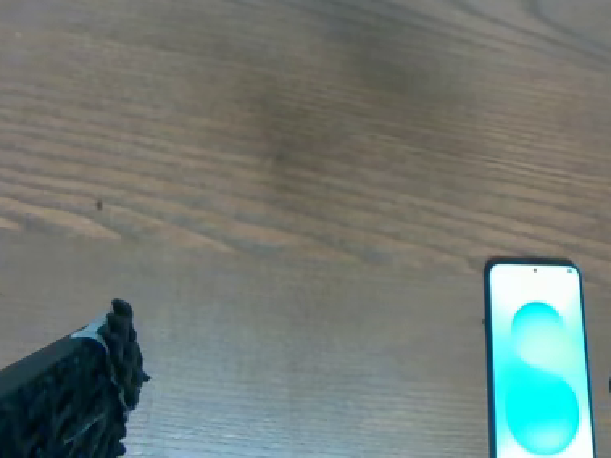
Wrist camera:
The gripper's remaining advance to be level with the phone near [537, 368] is 0.201 metres.
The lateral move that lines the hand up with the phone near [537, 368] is 0.110 metres to the right.
